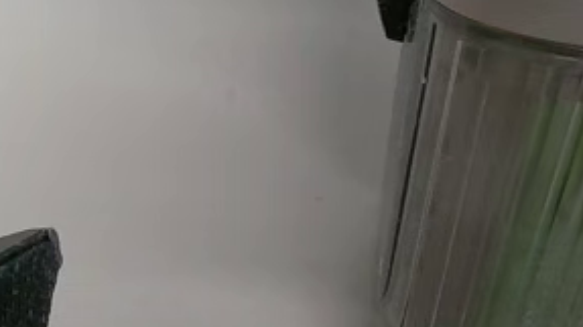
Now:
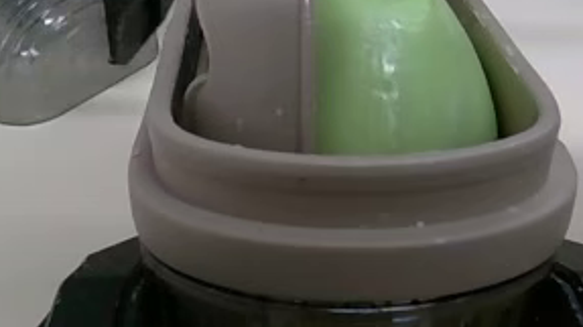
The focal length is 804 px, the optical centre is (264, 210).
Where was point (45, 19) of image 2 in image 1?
out of view
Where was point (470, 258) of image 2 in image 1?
on the gripper
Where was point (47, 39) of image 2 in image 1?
out of view
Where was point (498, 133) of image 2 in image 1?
on the gripper
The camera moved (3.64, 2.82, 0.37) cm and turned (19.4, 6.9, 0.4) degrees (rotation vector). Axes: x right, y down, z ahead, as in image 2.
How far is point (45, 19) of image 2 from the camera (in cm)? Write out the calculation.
Same point in image 1: out of view, so can't triangulate
Depth by eye ~ 21.3 cm
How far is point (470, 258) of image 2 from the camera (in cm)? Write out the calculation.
Same point in image 1: it moves with the camera, so can't triangulate
Depth by eye ~ 6.7 cm
